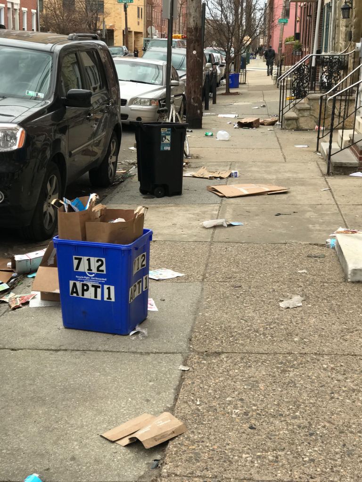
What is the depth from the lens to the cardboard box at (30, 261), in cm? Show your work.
Edge pixels: (11, 260), (44, 253)
True size parallel to the image plane ≈ 29.9 cm
Size in pixels = √((44 - 11)² + (260 - 253)²) = 34 px
Focal length ≈ 630 px
Depth = focal length · true size / size in pixels = 630 · 29.9 / 34 = 554.0 cm
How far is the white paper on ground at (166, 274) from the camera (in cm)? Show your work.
Edge pixels: (149, 277), (184, 273)
True size parallel to the image plane ≈ 30.9 cm
Size in pixels = √((184 - 149)² + (277 - 273)²) = 35 px
Depth = focal length · true size / size in pixels = 630 · 30.9 / 35 = 556.2 cm
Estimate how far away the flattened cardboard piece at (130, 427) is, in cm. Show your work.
Edge pixels: (106, 439), (153, 416)
True size parallel to the image plane ≈ 26.0 cm
Size in pixels = √((153 - 106)² + (439 - 416)²) = 52 px
Depth = focal length · true size / size in pixels = 630 · 26.0 / 52 = 315.0 cm
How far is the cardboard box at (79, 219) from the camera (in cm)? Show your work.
Edge pixels: (57, 209), (104, 209)
True size parallel to the image plane ≈ 30.3 cm
Size in pixels = 104 - 57 = 47 px
Depth = focal length · true size / size in pixels = 630 · 30.3 / 47 = 406.1 cm
